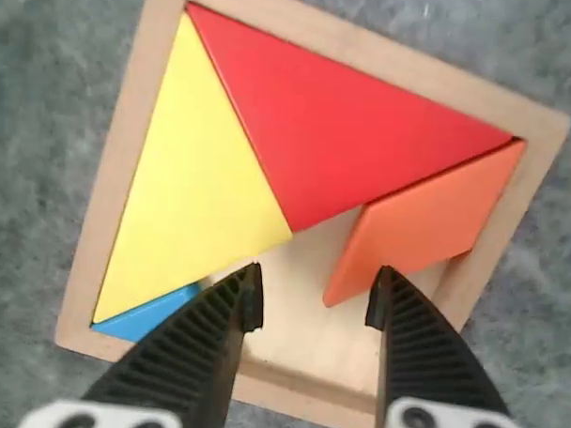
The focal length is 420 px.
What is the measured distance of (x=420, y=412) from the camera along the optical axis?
0.243 ft

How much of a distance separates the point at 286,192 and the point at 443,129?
47 millimetres

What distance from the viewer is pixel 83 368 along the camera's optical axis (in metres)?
0.150

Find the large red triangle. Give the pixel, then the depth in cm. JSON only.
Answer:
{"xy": [335, 137], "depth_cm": 11.8}

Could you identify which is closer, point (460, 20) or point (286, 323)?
point (460, 20)

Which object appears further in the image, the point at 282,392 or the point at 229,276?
the point at 282,392

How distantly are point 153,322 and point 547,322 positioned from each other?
5.19 inches

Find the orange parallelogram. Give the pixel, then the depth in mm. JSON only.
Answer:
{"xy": [424, 225], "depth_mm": 125}

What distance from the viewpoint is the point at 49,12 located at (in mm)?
120

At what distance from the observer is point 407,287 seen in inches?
4.42

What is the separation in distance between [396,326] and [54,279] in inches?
4.33

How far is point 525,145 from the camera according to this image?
11.9cm

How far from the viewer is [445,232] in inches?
4.95

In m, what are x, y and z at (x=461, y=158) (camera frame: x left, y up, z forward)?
(-0.050, 0.016, 0.119)

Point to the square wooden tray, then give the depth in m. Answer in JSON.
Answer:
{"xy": [108, 174], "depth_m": 0.123}

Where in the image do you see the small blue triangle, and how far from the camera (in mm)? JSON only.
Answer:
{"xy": [152, 314], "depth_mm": 134}

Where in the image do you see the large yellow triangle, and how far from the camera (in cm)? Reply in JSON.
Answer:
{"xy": [195, 202], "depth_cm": 12.4}

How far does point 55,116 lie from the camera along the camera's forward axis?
12.8cm

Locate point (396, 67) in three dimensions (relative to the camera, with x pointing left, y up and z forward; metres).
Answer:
(-0.030, 0.040, 0.114)

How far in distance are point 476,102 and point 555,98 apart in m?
0.029

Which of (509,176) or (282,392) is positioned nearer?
(509,176)

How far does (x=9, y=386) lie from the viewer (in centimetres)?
15.2
